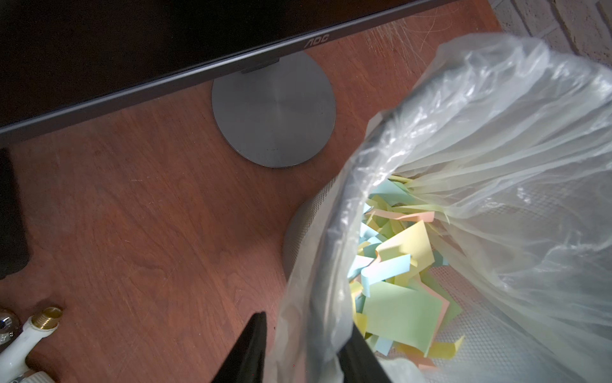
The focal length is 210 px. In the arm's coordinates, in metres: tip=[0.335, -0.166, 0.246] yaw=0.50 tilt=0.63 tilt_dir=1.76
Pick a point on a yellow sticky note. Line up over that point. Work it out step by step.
Yellow sticky note: pixel (411, 242)
Spot straight below the gripper: (303, 314)
Gap right in the image ~ 0.139 m
Gap up in the image ~ 0.020 m
Image right, in the arm's axes = (cos(yaw), sin(yaw)) = (cos(0.50), sin(0.50)) = (0.878, 0.479)
Image up, in the arm's axes = (-sin(yaw), cos(yaw)) = (-0.479, 0.878)
Move = gap right * image right + gap up * image up = 0.139 * (0.878, 0.479) + 0.020 * (-0.479, 0.878) = (0.112, 0.084) m
New position = tip + move = (0.335, -0.166) + (0.112, 0.084) = (0.447, -0.082) m
Length of the move = sqrt(0.112**2 + 0.084**2) = 0.140 m
Lined up already (within 0.02 m)? 0.140 >= 0.02, so no
